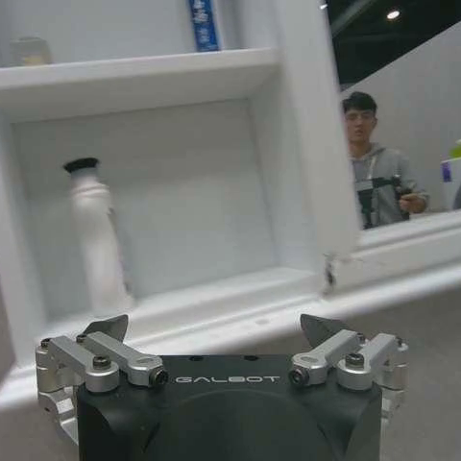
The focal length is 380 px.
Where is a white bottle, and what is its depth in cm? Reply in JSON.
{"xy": [92, 206], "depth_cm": 33.7}
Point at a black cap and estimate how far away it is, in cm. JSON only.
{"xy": [90, 162], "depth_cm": 34.6}
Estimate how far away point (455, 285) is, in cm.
37.8
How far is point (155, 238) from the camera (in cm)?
42.4
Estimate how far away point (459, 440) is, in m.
0.525
